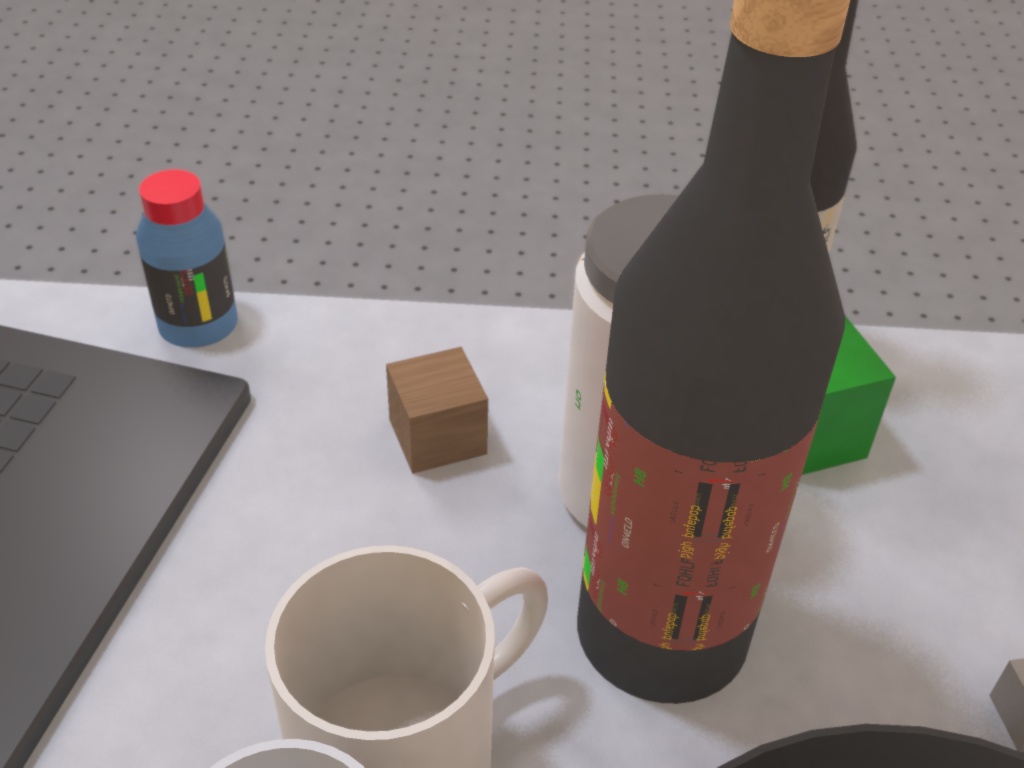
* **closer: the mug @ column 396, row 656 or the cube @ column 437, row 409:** the mug
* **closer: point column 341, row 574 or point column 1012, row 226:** point column 341, row 574
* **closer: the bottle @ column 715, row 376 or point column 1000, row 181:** the bottle @ column 715, row 376
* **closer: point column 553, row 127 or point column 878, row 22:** point column 553, row 127
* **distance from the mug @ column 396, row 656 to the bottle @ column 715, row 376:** 19.9 cm
